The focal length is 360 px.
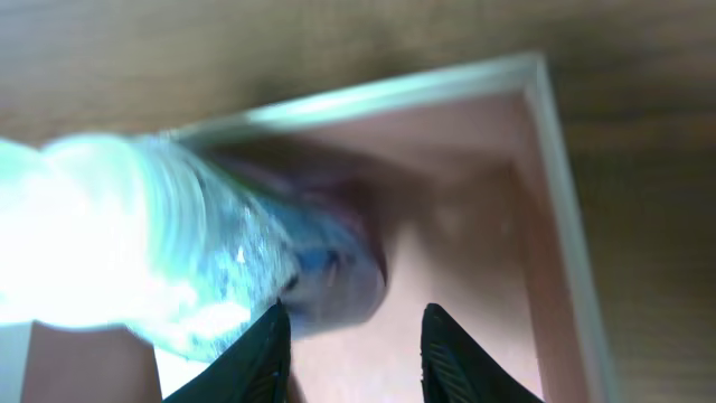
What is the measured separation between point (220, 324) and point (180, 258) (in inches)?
0.82

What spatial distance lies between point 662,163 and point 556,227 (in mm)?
108

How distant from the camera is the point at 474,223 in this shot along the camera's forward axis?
0.546ft

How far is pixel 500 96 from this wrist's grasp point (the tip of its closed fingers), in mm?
73

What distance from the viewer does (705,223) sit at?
141mm

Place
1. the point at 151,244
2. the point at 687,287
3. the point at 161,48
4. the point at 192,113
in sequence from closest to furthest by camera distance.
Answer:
the point at 151,244, the point at 687,287, the point at 192,113, the point at 161,48

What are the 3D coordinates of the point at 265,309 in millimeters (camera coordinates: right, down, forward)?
(-23, 28, 93)

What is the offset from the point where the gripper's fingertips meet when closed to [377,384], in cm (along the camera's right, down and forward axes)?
(1.1, 5.0, 7.1)

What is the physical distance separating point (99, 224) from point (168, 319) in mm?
29

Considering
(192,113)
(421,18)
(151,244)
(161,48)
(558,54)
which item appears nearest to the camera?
(151,244)

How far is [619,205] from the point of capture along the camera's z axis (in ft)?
0.498

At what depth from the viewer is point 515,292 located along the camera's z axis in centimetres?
15.5

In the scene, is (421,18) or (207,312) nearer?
(207,312)

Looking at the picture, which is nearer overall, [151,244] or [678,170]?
[151,244]

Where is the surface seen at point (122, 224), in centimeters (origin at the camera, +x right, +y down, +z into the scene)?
(-4.7, 0.5, 7.3)

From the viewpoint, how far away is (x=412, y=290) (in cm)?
16.9

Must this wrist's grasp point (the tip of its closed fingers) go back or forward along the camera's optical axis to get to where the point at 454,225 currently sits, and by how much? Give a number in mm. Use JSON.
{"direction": "forward", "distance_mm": 74}

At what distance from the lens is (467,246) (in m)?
0.165

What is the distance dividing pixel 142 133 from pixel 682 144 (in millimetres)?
302

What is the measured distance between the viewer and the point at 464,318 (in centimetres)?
16.0

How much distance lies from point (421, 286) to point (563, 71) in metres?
0.122

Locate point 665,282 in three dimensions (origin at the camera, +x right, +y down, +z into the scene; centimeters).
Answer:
(12.2, 3.3, 14.2)

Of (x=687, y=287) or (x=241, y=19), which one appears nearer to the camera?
(x=687, y=287)

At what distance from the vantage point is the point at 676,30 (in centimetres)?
15.9

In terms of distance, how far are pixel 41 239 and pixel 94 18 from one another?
315 mm

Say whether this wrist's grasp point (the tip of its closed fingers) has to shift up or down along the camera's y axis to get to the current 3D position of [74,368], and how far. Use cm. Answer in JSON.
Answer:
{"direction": "down", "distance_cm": 3.6}

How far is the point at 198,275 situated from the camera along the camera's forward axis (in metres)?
0.084
